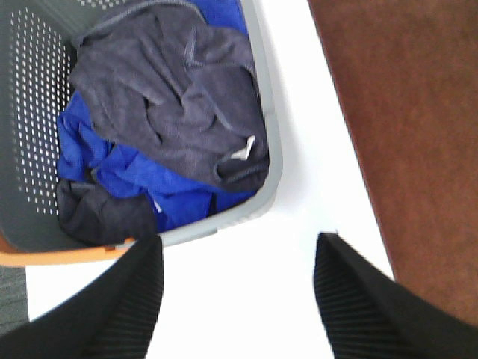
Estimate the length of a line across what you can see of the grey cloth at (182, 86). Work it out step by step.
Physical span ~ 17.1 cm
Edge pixels: (149, 157), (210, 27)
Span in the image = sqrt((210 - 149)**2 + (157 - 27)**2) = 144 px
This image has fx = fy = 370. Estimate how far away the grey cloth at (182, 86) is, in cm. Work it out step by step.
Distance = focal length * physical span / span in the image = 370 * 17.1 / 144 = 43.9 cm
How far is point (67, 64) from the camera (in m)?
0.49
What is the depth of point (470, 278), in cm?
40.8
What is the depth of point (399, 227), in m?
0.43
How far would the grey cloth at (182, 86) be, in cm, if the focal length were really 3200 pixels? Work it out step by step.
Distance = focal length * physical span / span in the image = 3200 * 17.1 / 144 = 380.0 cm
